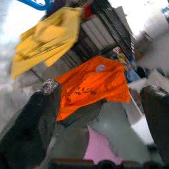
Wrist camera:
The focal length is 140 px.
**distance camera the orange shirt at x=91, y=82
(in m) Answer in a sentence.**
In this image, the depth of the orange shirt at x=91, y=82 is roughly 0.863 m.

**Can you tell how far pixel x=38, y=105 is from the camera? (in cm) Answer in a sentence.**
From the lens, pixel x=38, y=105 is about 7.0 cm away.

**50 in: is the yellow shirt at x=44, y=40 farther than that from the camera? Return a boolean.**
false

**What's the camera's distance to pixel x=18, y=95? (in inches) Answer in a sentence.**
Pixel x=18, y=95 lies at roughly 43.1 in from the camera.

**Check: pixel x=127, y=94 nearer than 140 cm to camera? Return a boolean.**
true

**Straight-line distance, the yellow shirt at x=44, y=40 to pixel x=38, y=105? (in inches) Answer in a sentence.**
The distance from the yellow shirt at x=44, y=40 to pixel x=38, y=105 is 29.1 in.

